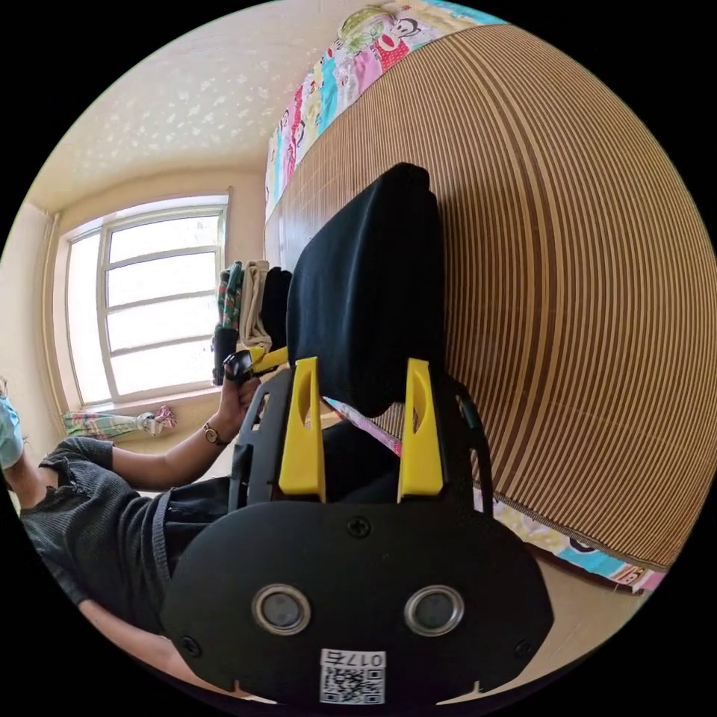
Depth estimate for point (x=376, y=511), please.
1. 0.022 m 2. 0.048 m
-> 2. 0.048 m
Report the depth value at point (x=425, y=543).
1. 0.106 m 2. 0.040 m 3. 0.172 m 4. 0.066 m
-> 2. 0.040 m
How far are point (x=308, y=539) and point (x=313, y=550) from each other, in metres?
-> 0.003 m
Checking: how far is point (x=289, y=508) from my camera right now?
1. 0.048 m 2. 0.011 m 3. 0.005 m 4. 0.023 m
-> 1. 0.048 m
